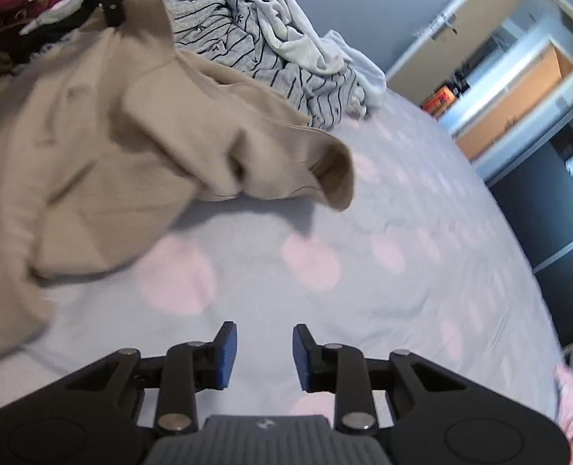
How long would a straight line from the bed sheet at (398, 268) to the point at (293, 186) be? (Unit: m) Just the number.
0.21
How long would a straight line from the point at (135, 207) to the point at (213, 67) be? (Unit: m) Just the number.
0.20
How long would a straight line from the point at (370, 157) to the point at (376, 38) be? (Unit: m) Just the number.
1.38
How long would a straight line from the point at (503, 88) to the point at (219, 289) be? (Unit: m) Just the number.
3.32
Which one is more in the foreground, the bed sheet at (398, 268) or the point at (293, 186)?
point at (293, 186)
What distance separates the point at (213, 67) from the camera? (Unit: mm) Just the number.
318
